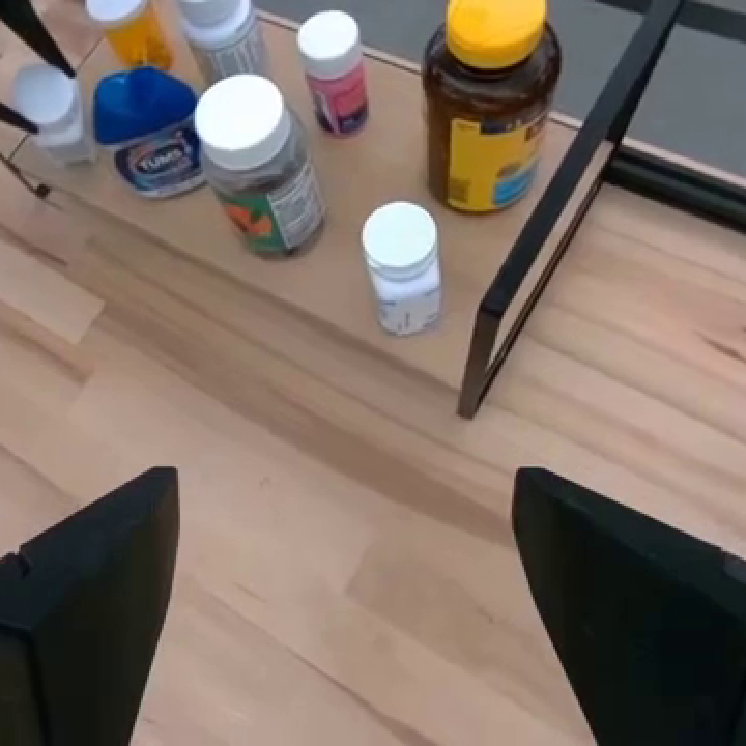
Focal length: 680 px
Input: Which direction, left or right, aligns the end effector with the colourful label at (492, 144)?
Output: Right, I think.
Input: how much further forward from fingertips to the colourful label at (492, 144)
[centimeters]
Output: About 29.5 cm along the axis.
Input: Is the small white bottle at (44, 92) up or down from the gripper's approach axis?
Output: You'd move up.
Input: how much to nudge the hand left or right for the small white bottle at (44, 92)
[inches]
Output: Something like 6.7 in left.
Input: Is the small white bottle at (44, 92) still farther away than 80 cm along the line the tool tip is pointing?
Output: No.
